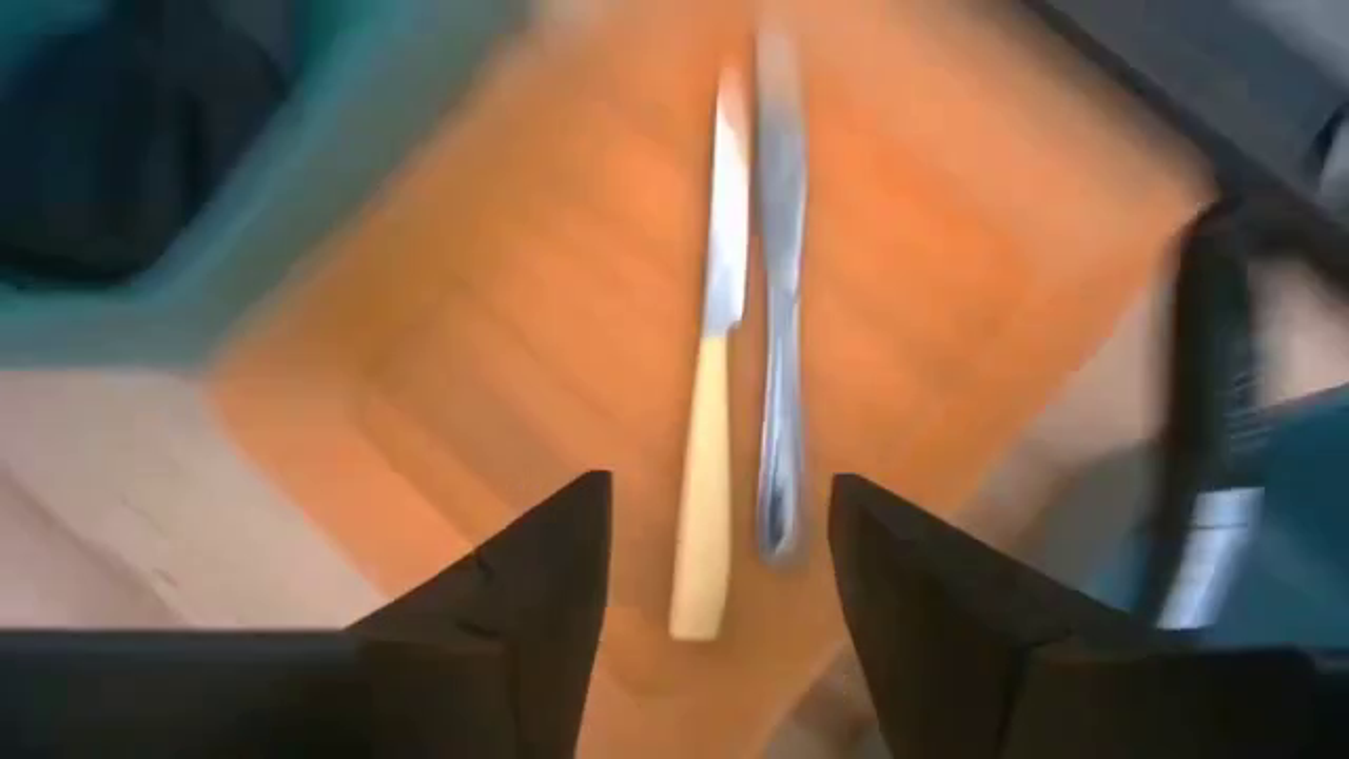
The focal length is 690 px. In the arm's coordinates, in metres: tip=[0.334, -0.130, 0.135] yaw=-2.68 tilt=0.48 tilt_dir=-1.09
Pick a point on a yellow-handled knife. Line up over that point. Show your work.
Yellow-handled knife: pixel (707, 496)
Where the gripper would land: (702, 483)
Gap right in the image ~ 0.001 m
Gap up in the image ~ -0.005 m
Image right, in the arm's axes = (cos(yaw), sin(yaw)) = (cos(-2.68), sin(-2.68)) = (-0.895, -0.445)
Image up, in the arm's axes = (-sin(yaw), cos(yaw)) = (0.445, -0.895)
Move = gap right * image right + gap up * image up = 0.001 * (-0.895, -0.445) + (-0.005) * (0.445, -0.895) = (-0.003, 0.004) m
Target = tip + move = (0.334, -0.130) + (-0.003, 0.004) = (0.331, -0.126) m
Length of the move = sqrt((-0.003)**2 + 0.004**2) = 0.005 m
Lined up before moving (within 0.02 m)? 0.005 < 0.02, so yes
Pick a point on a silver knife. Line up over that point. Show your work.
Silver knife: pixel (780, 317)
Where the gripper would land: (702, 483)
Gap right in the image ~ 0.029 m
Gap up in the image ~ 0.061 m
Image right, in the arm's axes = (cos(yaw), sin(yaw)) = (cos(-2.68), sin(-2.68)) = (-0.895, -0.445)
Image up, in the arm's axes = (-sin(yaw), cos(yaw)) = (0.445, -0.895)
Move = gap right * image right + gap up * image up = 0.029 * (-0.895, -0.445) + 0.061 * (0.445, -0.895) = (0.001, -0.068) m
Target = tip + move = (0.334, -0.130) + (0.001, -0.068) = (0.335, -0.198) m
Length of the move = sqrt(0.001**2 + (-0.068)**2) = 0.068 m
Lined up before moving (within 0.02 m)? 0.068 >= 0.02, so no
